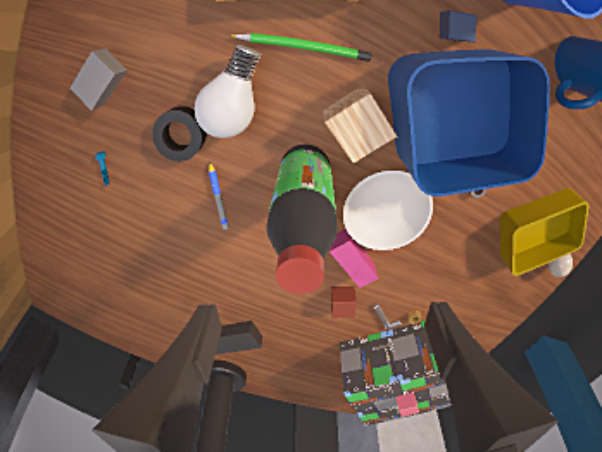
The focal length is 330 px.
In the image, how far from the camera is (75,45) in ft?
0.869

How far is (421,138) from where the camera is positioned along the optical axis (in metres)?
0.316

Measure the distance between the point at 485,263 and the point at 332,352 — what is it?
0.287 metres

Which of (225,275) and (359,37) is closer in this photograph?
(359,37)

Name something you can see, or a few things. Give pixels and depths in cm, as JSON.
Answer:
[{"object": "cube", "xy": [357, 125], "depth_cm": 27.0}, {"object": "bulb", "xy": [228, 97], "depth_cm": 25.7}, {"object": "pen", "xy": [306, 45], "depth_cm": 26.6}, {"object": "bottle", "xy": [302, 218], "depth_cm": 22.1}, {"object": "bin", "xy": [470, 118], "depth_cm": 29.9}, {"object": "bowl", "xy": [387, 211], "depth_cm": 36.5}]

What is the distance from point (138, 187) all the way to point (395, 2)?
0.344 m

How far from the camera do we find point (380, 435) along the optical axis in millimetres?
1167

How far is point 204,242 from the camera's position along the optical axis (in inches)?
15.83

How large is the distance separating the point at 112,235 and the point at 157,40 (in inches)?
10.35

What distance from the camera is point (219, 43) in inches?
10.79

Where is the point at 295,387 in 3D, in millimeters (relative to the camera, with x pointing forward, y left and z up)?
(592, 14, -317)

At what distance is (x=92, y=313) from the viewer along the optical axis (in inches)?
19.72

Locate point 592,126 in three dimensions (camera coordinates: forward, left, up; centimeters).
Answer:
(28.7, -37.0, 12.8)

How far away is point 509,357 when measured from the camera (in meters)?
2.102

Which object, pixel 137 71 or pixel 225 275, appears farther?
pixel 225 275

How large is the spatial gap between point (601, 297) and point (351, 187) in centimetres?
274.8

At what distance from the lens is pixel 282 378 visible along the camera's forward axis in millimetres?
574
